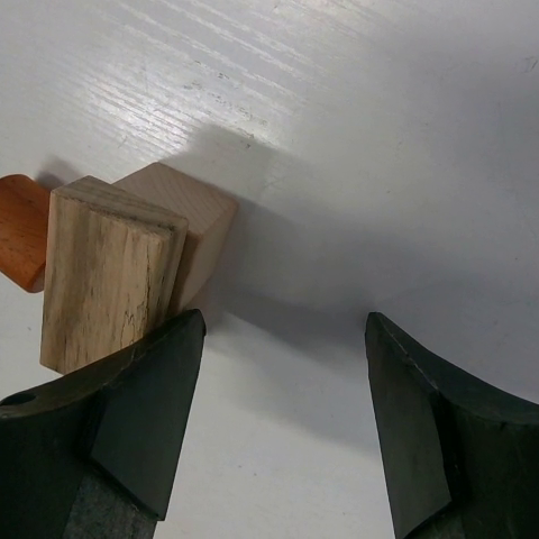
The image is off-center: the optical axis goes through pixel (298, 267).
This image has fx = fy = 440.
> Roughly where is the cylinder relative to the camera, in mm? Use x right, y down, z forward for the axes and give x, y, z.
(-91, -13, 134)
